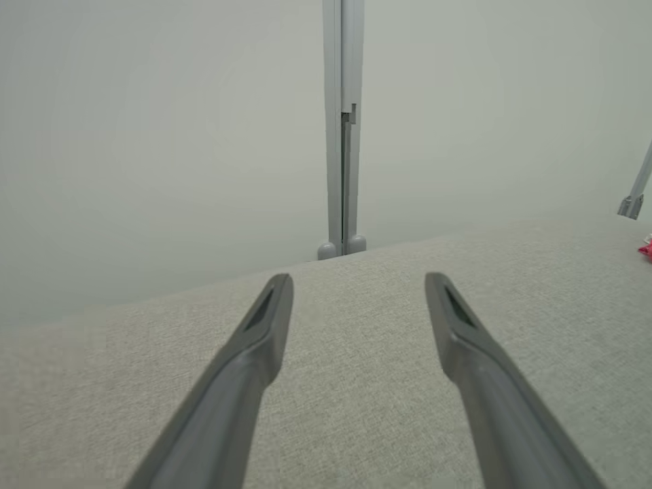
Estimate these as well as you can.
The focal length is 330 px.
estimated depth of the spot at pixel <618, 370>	20 cm
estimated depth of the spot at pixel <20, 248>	52 cm
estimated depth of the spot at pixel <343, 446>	18 cm
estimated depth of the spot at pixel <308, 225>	67 cm
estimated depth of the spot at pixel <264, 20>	50 cm
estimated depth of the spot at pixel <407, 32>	57 cm
